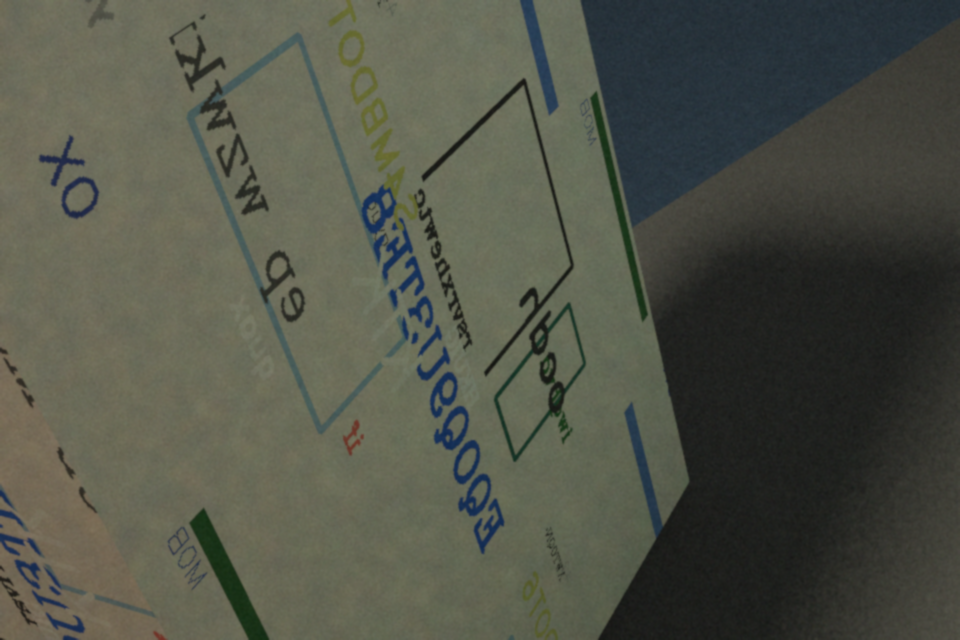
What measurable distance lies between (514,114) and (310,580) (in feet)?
0.35

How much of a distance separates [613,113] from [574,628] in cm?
188.6

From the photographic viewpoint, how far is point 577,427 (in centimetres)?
30.4

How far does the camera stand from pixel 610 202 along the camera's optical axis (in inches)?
12.12

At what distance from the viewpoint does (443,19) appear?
244mm

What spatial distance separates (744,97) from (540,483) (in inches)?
73.16

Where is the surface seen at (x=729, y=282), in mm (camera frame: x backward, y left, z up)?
(-443, -87, 13)

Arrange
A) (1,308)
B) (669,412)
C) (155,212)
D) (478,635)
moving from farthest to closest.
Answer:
(669,412) → (478,635) → (155,212) → (1,308)

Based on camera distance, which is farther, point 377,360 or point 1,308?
point 377,360

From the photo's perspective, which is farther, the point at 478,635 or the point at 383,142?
the point at 478,635

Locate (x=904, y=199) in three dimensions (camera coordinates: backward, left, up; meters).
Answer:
(-0.458, -0.153, 0.043)

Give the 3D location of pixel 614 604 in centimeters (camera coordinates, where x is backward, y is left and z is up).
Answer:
(-32.9, -3.5, -7.3)

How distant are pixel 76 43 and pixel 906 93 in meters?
0.42

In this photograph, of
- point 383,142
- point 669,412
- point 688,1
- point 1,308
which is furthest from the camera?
point 688,1

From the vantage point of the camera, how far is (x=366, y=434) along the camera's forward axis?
236 mm

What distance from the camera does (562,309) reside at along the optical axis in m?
0.29

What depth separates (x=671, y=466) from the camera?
35.1cm

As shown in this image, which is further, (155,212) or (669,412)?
(669,412)

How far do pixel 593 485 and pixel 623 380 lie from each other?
0.092ft

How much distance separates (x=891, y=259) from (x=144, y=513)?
307 mm

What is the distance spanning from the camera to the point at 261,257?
20.8cm

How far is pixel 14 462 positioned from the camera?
0.618ft

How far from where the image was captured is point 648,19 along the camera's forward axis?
96.51 inches
